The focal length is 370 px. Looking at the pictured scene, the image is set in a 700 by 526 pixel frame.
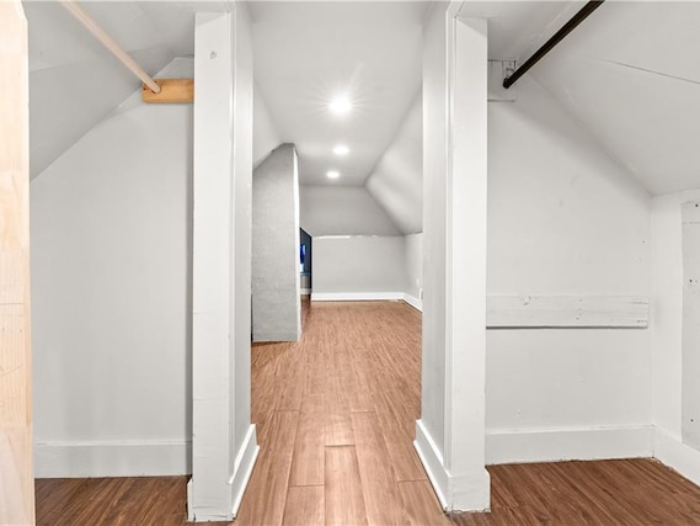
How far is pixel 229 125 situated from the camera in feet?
4.70

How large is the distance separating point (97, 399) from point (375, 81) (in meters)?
2.46

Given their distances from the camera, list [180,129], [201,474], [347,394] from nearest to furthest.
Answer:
[201,474]
[180,129]
[347,394]

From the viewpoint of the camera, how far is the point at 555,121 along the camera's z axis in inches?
75.0

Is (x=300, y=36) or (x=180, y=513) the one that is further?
(x=300, y=36)

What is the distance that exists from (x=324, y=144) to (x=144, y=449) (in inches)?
130

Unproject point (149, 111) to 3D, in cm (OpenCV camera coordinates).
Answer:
(-94, -71, 169)

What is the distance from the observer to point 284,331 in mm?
4212

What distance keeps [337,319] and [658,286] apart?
422 cm

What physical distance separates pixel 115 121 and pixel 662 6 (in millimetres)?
2153

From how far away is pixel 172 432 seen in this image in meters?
1.73

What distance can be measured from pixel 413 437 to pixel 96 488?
1553mm

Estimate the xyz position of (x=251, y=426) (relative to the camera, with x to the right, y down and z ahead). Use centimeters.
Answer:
(-51, 84, 188)

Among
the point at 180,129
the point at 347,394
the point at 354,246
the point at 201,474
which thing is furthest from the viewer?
the point at 354,246

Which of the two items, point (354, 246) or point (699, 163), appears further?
point (354, 246)

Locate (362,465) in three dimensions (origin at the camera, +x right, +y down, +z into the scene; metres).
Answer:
(0.06, 0.99, 1.82)

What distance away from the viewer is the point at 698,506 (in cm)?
157

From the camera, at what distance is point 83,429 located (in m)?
1.69

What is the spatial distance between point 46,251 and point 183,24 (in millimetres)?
1188

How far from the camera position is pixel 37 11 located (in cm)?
108

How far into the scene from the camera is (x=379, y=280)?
780 cm

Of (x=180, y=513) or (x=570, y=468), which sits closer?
(x=180, y=513)

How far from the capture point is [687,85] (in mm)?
1379
